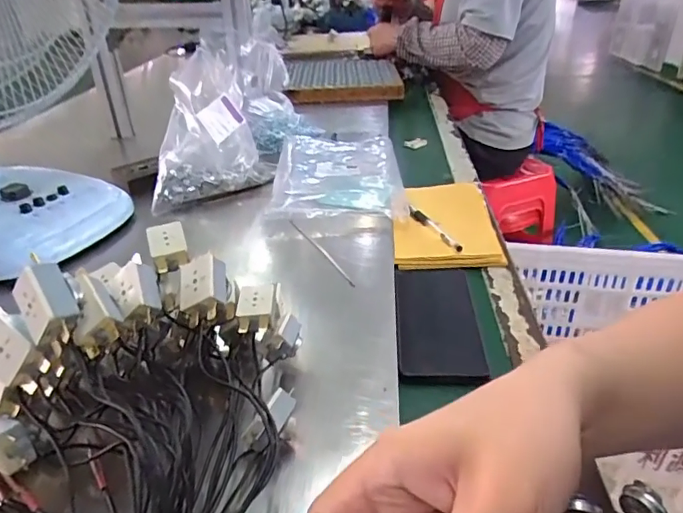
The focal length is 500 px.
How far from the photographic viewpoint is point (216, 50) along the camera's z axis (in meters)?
0.871

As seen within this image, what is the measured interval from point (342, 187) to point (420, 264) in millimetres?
186

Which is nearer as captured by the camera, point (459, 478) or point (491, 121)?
point (459, 478)

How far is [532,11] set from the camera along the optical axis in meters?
1.370

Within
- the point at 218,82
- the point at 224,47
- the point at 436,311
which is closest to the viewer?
the point at 436,311

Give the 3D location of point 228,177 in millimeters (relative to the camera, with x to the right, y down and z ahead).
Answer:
(-168, -118, 747)

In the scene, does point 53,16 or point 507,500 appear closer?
point 507,500

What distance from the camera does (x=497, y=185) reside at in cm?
151.5

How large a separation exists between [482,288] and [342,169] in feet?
1.028

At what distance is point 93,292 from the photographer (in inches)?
11.88

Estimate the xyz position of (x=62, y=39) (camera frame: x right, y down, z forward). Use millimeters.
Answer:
(-365, -283, 659)

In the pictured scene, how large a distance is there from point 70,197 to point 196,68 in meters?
0.276

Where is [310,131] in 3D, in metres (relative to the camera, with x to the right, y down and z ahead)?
(-0.058, -0.235, 0.949)

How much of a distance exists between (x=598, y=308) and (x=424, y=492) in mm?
894

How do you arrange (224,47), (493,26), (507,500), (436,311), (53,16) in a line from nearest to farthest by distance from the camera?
(507,500) < (436,311) < (53,16) < (224,47) < (493,26)

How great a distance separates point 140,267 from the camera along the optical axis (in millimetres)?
337

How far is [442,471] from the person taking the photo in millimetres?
204

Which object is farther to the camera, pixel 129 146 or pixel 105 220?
pixel 129 146

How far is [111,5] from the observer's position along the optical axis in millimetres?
630

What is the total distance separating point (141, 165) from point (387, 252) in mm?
451

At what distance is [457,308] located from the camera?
0.575m

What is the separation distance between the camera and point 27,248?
1.822ft

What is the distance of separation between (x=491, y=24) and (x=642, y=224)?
1706 mm
